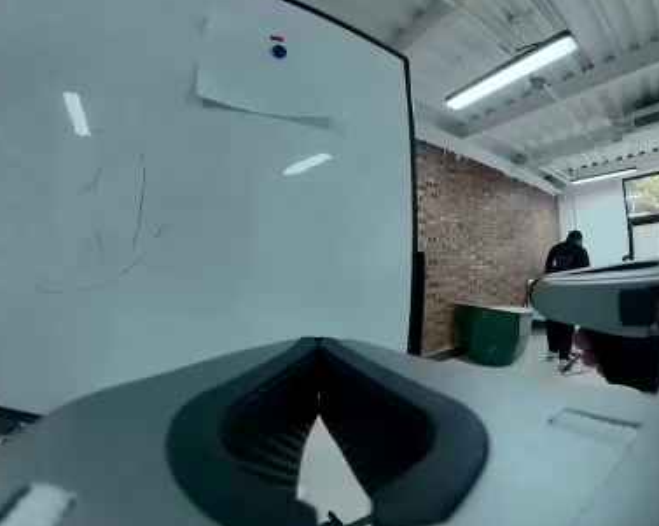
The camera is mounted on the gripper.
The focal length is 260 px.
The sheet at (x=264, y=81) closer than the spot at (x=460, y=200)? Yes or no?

Yes

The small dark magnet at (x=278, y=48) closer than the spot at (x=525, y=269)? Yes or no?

Yes

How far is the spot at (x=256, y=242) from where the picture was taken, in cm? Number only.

41.7

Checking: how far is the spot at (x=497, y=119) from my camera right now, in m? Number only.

2.413

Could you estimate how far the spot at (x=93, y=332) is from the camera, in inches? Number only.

11.6

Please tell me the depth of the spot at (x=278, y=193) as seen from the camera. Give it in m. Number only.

0.433

